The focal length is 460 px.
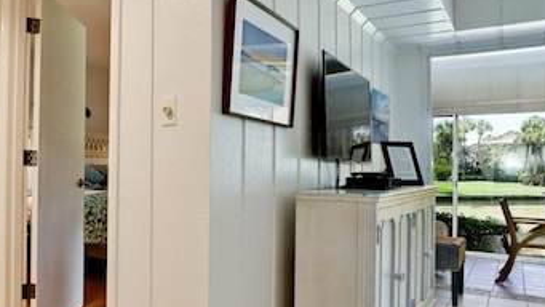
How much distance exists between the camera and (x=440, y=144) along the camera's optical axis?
6.44 m

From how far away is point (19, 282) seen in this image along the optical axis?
238 centimetres

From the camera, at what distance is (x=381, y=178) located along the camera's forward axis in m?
2.73

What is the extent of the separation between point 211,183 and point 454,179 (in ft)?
16.8

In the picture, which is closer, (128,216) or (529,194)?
(128,216)

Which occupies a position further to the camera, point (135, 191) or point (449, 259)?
point (449, 259)

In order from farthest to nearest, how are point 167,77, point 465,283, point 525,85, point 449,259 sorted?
point 525,85 > point 465,283 > point 449,259 > point 167,77

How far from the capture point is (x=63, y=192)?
273cm

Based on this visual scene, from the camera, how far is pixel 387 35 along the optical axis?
4.33 metres

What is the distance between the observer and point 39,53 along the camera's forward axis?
247 cm

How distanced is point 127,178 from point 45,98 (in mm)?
1015

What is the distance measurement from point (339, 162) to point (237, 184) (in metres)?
1.35

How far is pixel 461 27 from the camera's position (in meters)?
4.56

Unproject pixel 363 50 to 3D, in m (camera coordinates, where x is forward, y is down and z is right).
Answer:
(3.87, -0.80, 0.67)

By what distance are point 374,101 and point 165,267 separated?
2.40 m

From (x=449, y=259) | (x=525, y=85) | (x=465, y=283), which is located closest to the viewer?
(x=449, y=259)

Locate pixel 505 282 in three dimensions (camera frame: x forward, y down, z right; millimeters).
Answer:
(4777, 1225, 2127)

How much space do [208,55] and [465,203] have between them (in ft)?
17.5

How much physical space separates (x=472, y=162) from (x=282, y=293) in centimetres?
468

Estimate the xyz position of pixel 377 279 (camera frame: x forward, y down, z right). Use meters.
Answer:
(2.16, 0.57, 0.45)

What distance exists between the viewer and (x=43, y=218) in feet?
8.24

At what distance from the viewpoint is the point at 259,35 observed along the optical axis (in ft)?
6.93

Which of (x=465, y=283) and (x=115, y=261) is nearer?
(x=115, y=261)
